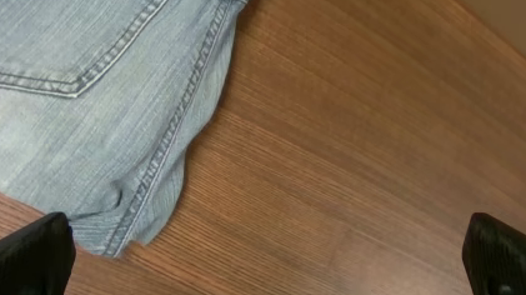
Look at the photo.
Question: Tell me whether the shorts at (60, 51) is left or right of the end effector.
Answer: Aligning the TCP with the shorts at (60, 51) requires a shift to the left.

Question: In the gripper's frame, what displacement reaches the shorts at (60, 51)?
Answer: The TCP reaches the shorts at (60, 51) after a tool-frame translation of 143 millimeters to the left, 25 millimeters down and 185 millimeters forward.

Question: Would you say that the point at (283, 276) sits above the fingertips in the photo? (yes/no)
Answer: No.

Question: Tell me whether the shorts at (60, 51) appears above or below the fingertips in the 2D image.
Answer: In the 2D image, the shorts at (60, 51) is above the fingertips.

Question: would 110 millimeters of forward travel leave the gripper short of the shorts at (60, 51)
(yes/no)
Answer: Yes

